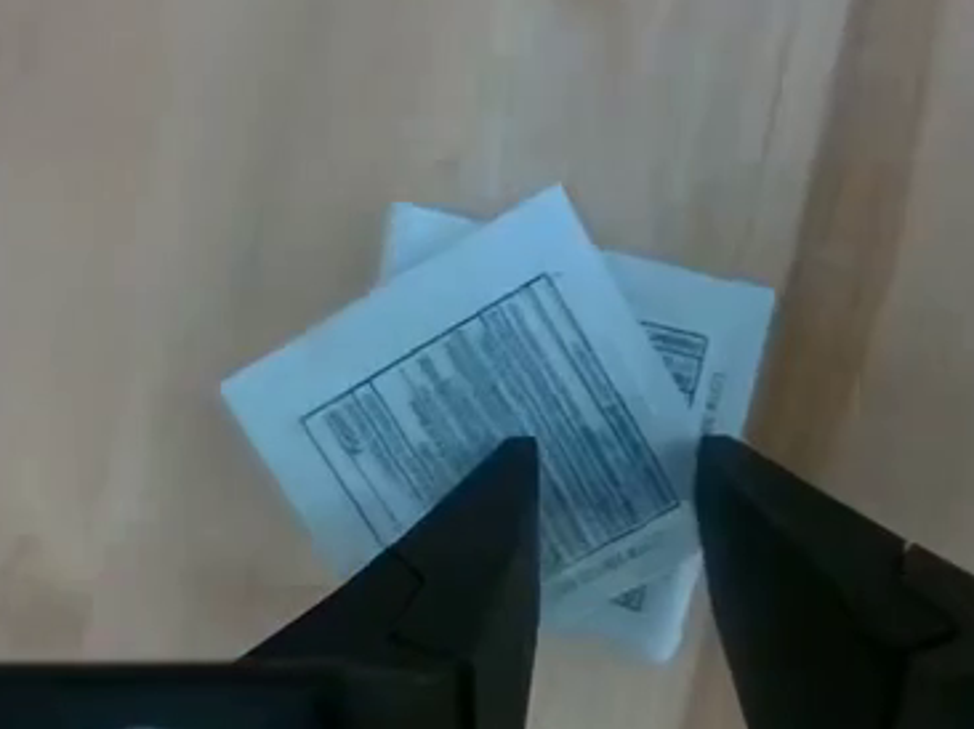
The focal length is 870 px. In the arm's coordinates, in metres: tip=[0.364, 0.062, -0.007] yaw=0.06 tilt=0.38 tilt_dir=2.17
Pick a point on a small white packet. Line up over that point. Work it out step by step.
Small white packet: at (488, 352)
Where the gripper would land: (642, 488)
Error right in the image ≈ -0.019 m
Error up in the image ≈ 0.017 m
Image right, in the arm's axes = (cos(yaw), sin(yaw)) = (cos(0.06), sin(0.06)) = (0.998, 0.060)
Image up, in the arm's axes = (-sin(yaw), cos(yaw)) = (-0.060, 0.998)
Move = error right × image right + error up × image up = -0.019 × (0.998, 0.060) + 0.017 × (-0.060, 0.998) = (-0.020, 0.016) m
Target = tip + move = (0.364, 0.062) + (-0.020, 0.016) = (0.344, 0.078) m
Length of the move = √((-0.020)² + 0.016²) = 0.026 m
Lined up to begin with (within 0.02 m)? 0.026 ≥ 0.02, so no
